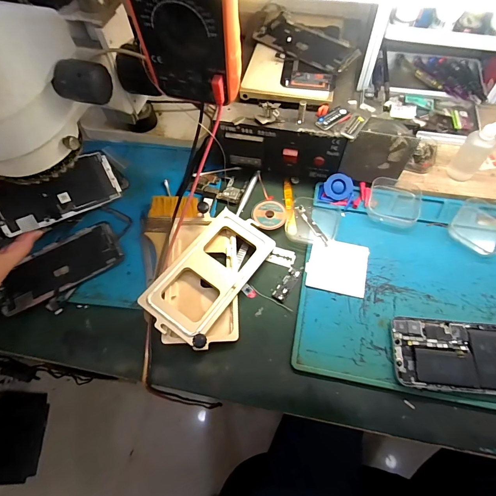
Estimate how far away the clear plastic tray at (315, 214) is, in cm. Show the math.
Edges: (294, 215), (338, 227)
Real span across the line of sight: about 6.0 cm
Span in the image = sqrt((338 - 294)^2 + (227 - 215)^2) = 46 px
Focal length: about 310 px
Distance from the camera = focal length * real span / span in the image = 310 * 6.0 / 46 = 40.4 cm
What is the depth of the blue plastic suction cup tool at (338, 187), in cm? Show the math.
Edges: (322, 187), (354, 187)
Real span across the line of sight: about 4.3 cm
Span in the image = 354 - 322 = 32 px
Distance from the camera = focal length * real span / span in the image = 310 * 4.3 / 32 = 41.7 cm
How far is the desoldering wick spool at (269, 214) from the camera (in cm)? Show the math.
Edges: (251, 214), (286, 214)
Real span across the line of sight: about 4.6 cm
Span in the image = 286 - 251 = 35 px
Distance from the camera = focal length * real span / span in the image = 310 * 4.6 / 35 = 40.7 cm
